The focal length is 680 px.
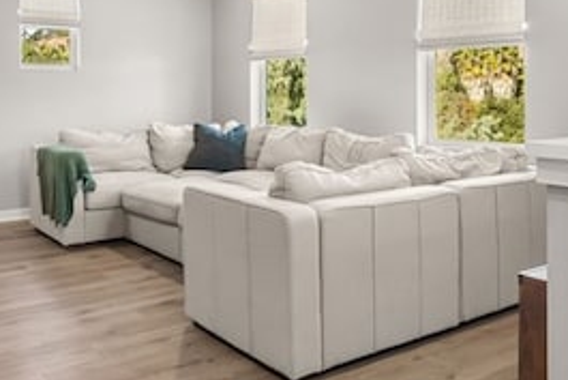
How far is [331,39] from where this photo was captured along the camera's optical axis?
18.1 feet

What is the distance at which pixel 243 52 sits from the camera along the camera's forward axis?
6.58m

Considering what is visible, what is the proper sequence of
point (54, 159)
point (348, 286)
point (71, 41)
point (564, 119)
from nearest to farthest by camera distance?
point (348, 286) → point (564, 119) → point (54, 159) → point (71, 41)

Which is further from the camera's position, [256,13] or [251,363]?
[256,13]

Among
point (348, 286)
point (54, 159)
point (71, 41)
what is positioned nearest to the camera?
point (348, 286)

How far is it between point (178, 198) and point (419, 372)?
2.19m

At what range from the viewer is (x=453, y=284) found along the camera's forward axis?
3.47m

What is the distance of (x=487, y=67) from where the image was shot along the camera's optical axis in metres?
4.49

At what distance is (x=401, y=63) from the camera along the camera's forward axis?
4.93 meters

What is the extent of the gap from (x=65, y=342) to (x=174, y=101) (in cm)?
383

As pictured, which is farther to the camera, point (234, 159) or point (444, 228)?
point (234, 159)

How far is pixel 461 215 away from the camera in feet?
11.3

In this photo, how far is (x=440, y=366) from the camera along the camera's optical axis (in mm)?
3145

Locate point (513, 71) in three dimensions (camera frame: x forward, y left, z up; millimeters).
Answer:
(4351, -1471, 772)

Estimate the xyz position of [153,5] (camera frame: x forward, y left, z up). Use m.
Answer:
(6.55, 1.32, 1.86)

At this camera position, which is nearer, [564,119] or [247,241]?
[247,241]

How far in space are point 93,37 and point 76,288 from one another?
2.92 m

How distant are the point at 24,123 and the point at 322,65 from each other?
8.87ft

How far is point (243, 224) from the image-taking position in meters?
3.08

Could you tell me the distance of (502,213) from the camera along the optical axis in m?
3.67

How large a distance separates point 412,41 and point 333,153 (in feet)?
3.28

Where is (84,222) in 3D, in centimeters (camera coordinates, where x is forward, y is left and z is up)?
(514, 151, -22)

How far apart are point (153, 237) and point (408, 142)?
1.94 meters
